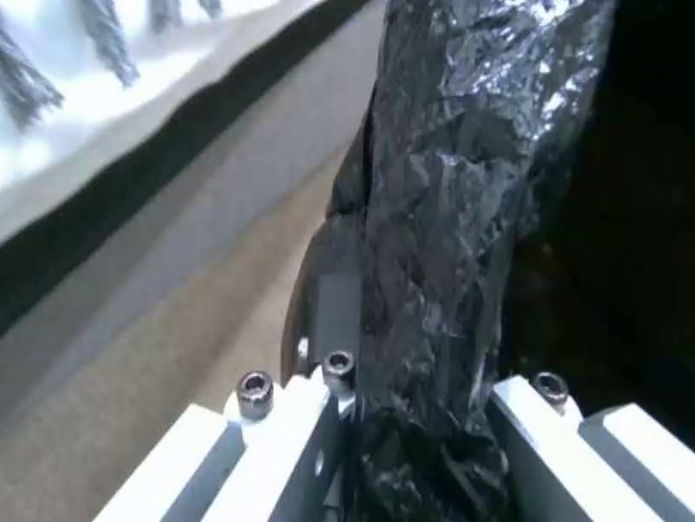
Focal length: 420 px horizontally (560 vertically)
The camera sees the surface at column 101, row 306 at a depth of 47 cm.
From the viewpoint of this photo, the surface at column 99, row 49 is 23 cm away.
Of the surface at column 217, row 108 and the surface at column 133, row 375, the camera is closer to the surface at column 217, row 108.
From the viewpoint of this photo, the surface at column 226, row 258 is 61 cm away.
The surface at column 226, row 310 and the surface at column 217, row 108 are 23 cm apart.
